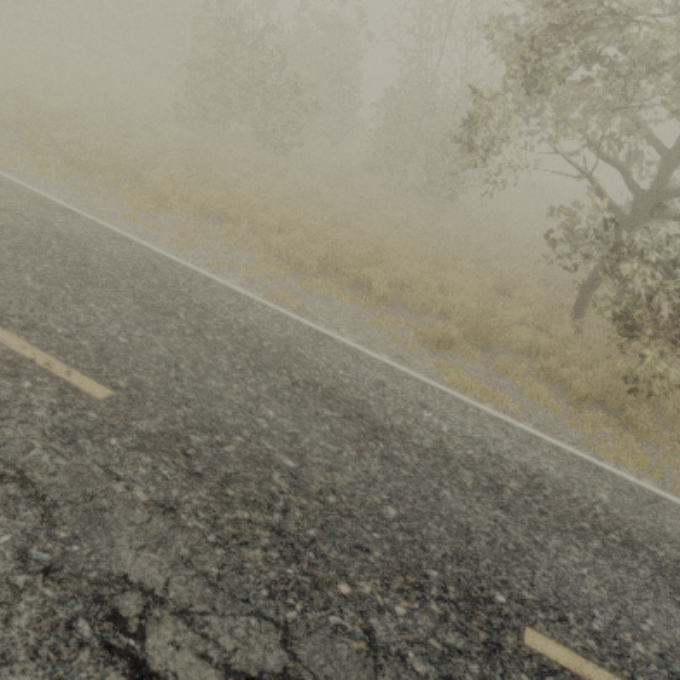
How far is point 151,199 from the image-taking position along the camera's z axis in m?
11.7

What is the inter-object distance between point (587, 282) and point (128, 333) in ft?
33.1

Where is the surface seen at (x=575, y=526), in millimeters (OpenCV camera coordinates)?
(2450, 1925, 5720)

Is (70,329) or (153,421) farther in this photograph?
(70,329)

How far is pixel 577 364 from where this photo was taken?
10.3 m

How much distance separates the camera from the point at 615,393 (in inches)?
370

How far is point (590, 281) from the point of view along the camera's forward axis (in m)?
12.2

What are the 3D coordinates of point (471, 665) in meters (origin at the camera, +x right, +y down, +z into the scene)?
(0.92, 2.25, 3.90)

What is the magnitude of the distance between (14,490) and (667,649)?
526cm

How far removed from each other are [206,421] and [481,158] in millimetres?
7578

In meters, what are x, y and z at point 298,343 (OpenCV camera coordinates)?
(-0.55, 0.03, 7.56)

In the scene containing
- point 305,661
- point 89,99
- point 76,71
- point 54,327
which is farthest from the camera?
point 76,71

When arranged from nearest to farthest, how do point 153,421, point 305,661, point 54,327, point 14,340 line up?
point 305,661
point 153,421
point 14,340
point 54,327

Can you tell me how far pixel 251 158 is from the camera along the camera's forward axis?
60.9 ft

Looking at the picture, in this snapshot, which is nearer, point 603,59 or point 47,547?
point 47,547

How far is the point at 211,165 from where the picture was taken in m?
15.9

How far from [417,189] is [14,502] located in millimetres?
19386

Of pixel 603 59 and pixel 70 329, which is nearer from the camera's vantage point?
pixel 70 329

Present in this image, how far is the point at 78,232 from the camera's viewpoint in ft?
28.2

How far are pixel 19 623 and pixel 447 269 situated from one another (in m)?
12.0

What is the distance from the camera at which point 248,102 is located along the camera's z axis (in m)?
19.1

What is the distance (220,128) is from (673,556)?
2047 centimetres

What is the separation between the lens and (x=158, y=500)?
4.36 meters
